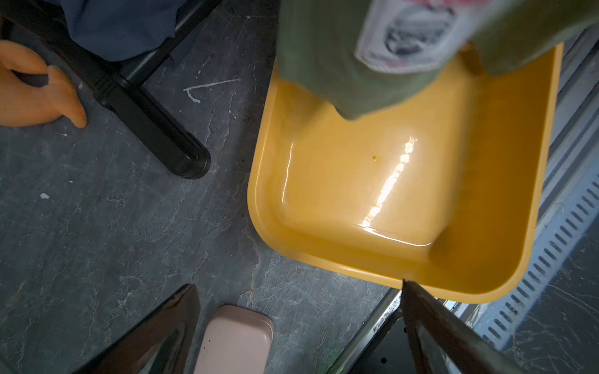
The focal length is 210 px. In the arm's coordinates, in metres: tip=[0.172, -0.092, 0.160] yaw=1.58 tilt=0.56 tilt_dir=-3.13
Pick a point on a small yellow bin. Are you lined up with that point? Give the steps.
Small yellow bin: at (385, 198)
Spot straight below the gripper: (299, 254)
Gap right in the image ≈ 0.102 m
Gap up in the image ≈ 0.042 m
Image right, in the arm's axes = (cos(yaw), sin(yaw)) = (cos(1.58), sin(1.58)) = (-0.009, 1.000)
Image up, in the arm's axes = (-sin(yaw), cos(yaw)) = (-1.000, -0.009)
Move = gap right * image right + gap up * image up = 0.102 * (-0.009, 1.000) + 0.042 * (-1.000, -0.009) = (-0.043, 0.102) m
Target = tip + move = (0.172, -0.092) + (-0.043, 0.102) = (0.129, 0.010) m
Length of the move = sqrt((-0.043)^2 + 0.102^2) = 0.111 m
Lined up (within 0.02 m)? 0.111 >= 0.02, so no
